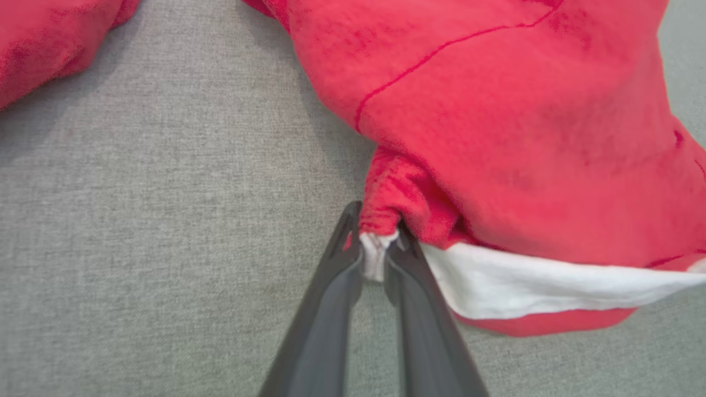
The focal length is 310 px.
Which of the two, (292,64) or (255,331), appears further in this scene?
(292,64)

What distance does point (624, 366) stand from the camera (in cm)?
14.4

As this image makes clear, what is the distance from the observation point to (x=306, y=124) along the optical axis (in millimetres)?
150

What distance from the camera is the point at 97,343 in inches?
4.22

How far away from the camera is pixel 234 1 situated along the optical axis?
0.564ft

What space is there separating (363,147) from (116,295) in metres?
0.116

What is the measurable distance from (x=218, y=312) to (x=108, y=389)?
0.139ft

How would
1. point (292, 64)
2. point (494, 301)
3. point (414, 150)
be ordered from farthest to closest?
1. point (292, 64)
2. point (494, 301)
3. point (414, 150)

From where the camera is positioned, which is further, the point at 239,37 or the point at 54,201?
the point at 239,37

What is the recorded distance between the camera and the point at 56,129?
0.127 meters

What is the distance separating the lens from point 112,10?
0.447ft

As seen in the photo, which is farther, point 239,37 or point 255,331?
point 239,37

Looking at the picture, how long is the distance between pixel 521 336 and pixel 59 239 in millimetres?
190

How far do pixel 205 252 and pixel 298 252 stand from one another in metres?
0.036

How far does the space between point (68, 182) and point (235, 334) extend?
0.292 feet

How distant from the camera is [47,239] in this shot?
0.114 m

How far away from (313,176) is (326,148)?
1.6 centimetres

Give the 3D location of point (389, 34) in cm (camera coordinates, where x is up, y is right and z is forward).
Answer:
(5.6, 1.2, 10.3)

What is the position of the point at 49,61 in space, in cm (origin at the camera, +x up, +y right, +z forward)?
(5.3, -11.8, 11.6)

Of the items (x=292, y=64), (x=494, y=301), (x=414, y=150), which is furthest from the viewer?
(x=292, y=64)

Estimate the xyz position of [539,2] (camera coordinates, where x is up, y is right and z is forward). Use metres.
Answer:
(0.075, 0.071, 0.112)

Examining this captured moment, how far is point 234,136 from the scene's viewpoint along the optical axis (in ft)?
0.462

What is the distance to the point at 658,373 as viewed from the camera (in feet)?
0.483
